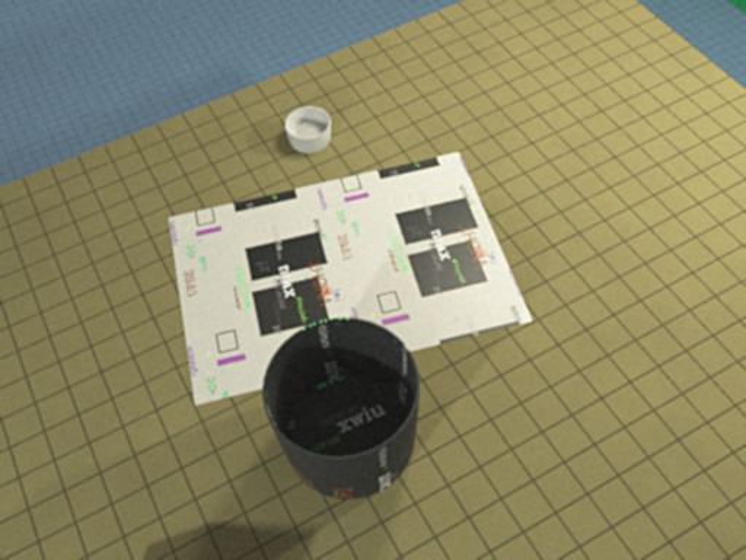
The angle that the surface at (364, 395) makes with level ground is 0°.
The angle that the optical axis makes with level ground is 55°.
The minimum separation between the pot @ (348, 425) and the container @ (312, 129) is 26.2 centimetres.
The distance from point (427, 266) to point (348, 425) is 17.4 centimetres.
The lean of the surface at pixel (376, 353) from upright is 3°.
